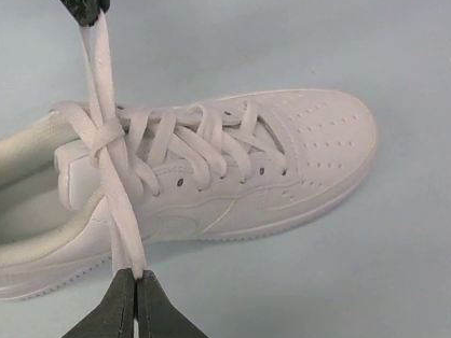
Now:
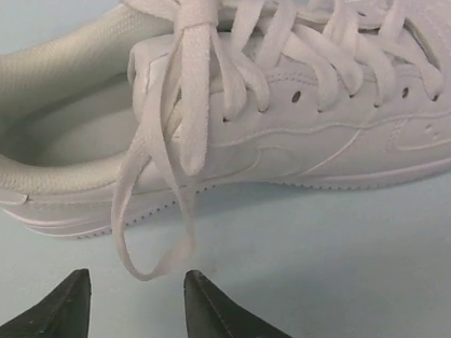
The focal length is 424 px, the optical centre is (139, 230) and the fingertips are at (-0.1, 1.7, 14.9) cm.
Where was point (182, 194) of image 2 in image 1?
[108, 256]
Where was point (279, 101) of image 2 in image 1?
[168, 187]
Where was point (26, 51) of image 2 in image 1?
out of view
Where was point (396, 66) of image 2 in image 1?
[251, 153]
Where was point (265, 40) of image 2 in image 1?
[154, 141]
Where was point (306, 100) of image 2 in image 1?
[188, 184]
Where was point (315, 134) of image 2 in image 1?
[200, 206]
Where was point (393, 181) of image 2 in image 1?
[268, 232]
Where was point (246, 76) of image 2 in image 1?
[139, 173]
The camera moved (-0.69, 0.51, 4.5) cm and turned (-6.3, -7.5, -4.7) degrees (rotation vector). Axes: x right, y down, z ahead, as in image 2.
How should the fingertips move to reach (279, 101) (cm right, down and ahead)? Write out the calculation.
Match in image 1: (168, 187)
Lens distortion: small
Without the rotation = (168, 187) rotated by (6.3, 7.5, 4.7) degrees = (231, 143)
Shift in x = 231 - 279 = -48 px
Pixels from centre = 231 - 139 = 92 px
Depth = (focal length * move right - pixels from centre * move ahead) / shift = (424 * (-0.69) - 92 * 4.5) / (-48) = (-292.56 - 414) / (-48) = -706.56 / (-48) = 14.7 cm
Right of the camera = (x - centre x) * depth / focal length = (279 - 139) * 14.7 / 424 = 4.9 cm
Down from the camera = (y - centre y) * depth / focal length = (101 - 230) * 14.7 / 424 = -4.5 cm
From the fingertips = (right, down, depth) - fingertips = (4.9, -4.5, 14.7) - (-0.1, 1.7, 14.9) = (5.0, -6.2, -0.2) cm
Between the fingers? no
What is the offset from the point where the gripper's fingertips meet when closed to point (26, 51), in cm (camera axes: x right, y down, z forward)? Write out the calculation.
Match in image 1: out of view, so can't triangulate
Estimated depth ≈ 17.3 cm
Right of the camera = (x - centre x) * depth / focal length = (26 - 139) * 17.3 / 424 = -4.6 cm
Down from the camera = (y - centre y) * depth / focal length = (51 - 230) * 17.3 / 424 = -7.3 cm
From the fingertips = (right, down, depth) - fingertips = (-4.6, -7.3, 17.3) - (-0.1, 1.7, 14.9) = (-4.5, -9.0, 2.4) cm
Between the fingers? no
